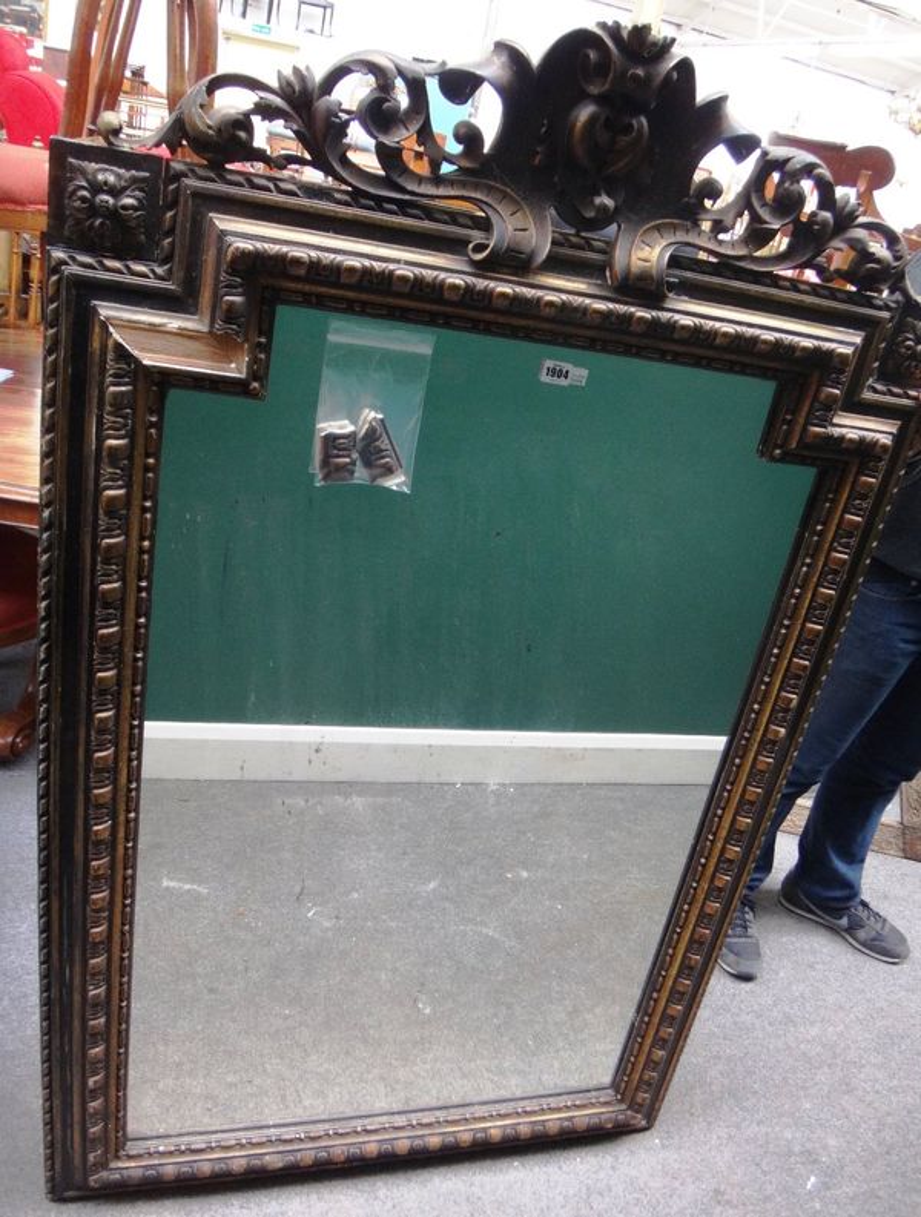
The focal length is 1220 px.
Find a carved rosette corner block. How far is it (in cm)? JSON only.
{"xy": [106, 209], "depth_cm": 120.8}
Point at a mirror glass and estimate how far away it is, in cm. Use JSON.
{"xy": [435, 711], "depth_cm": 164.7}
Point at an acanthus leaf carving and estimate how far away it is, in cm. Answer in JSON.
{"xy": [554, 157], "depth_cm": 128.6}
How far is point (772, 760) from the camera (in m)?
1.667
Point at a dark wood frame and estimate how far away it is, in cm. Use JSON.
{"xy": [108, 534], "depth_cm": 131.0}
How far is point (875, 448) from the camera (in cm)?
148.9
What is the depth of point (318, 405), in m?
1.391
